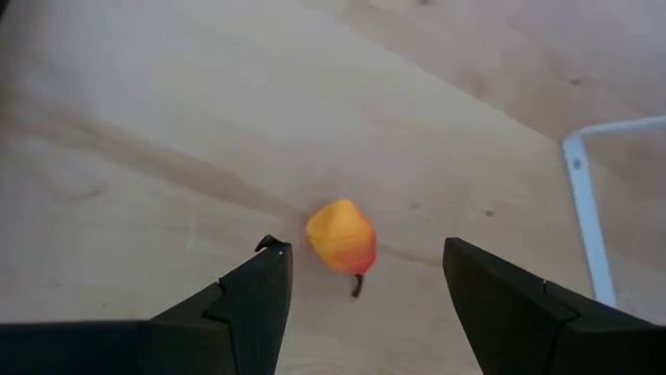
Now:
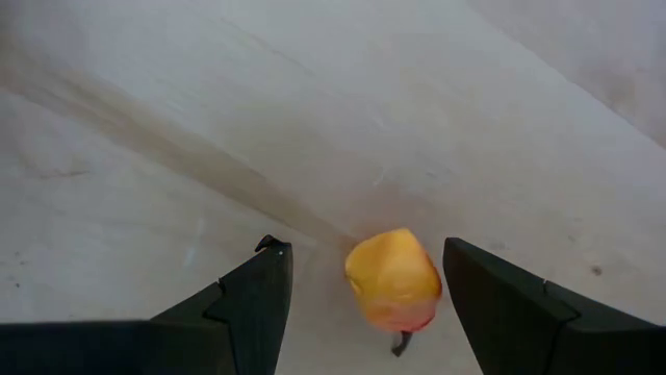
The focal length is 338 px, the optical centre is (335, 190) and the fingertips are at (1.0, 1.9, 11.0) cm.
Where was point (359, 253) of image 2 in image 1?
[315, 221]
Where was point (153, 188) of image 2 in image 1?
[155, 196]
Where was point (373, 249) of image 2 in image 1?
[324, 217]
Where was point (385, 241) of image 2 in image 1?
[333, 210]
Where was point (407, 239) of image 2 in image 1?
[348, 206]
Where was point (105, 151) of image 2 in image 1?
[115, 174]
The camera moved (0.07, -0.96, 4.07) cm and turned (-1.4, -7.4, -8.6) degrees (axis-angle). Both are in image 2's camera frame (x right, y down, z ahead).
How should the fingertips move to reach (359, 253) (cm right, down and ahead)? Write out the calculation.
In image 1: (315, 221)
Lens distortion: small
Without the rotation = (315, 221) rotated by (1.4, 7.4, 8.6) degrees = (355, 213)
Disparity in y = 213 - 253 = -40 px
Pixels from centre = 213 - 190 = 23 px
Depth = (focal length * move down - pixels from centre * move ahead) / disparity = (338 * (-0.96) - 23 * 4.07) / (-40) = (-324.48 - 93.61) / (-40) = -418.09 / (-40) = 10.5 cm
Right of the camera = (x - centre x) * depth / focal length = (359 - 335) * 10.5 / 338 = 0.7 cm
Down from the camera = (y - centre y) * depth / focal length = (253 - 190) * 10.5 / 338 = 2.0 cm
From the fingertips = (right, down, depth) - fingertips = (0.7, 2.0, 10.5) - (1.0, 1.9, 11.0) = (-0.3, 0.1, -0.5) cm
Is that point where the fingertips would close? yes
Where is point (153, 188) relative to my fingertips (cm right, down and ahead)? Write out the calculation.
In image 1: (155, 196)
Lens distortion: small
Without the rotation = (155, 196) rotated by (1.4, 7.4, 8.6) degrees = (209, 165)
Disparity in x = 209 - 153 = 56 px
Pixels from centre = 209 - 335 = -126 px
Depth = (focal length * move right - pixels from centre * move ahead) / disparity = (338 * 0.07 - (-126) * 4.07) / 56 = (23.66 - (-512.82)) / 56 = 536.48 / 56 = 9.6 cm
Right of the camera = (x - centre x) * depth / focal length = (153 - 335) * 9.6 / 338 = -5.2 cm
Down from the camera = (y - centre y) * depth / focal length = (188 - 190) * 9.6 / 338 = -0.1 cm
From the fingertips = (right, down, depth) - fingertips = (-5.2, -0.1, 9.6) - (1.0, 1.9, 11.0) = (-6.2, -2.0, -1.4) cm
Is that point where the fingertips would close? no
